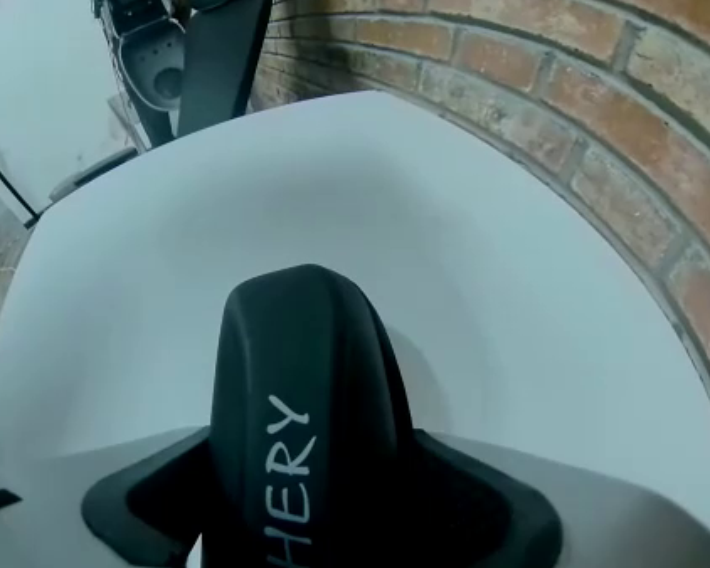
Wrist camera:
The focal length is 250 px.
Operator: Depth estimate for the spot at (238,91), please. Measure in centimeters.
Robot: 39.6 centimeters
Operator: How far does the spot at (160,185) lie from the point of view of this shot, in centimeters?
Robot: 22.3 centimeters
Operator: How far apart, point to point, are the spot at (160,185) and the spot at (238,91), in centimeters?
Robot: 31.4 centimeters
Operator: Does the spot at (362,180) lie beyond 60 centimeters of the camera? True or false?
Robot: False
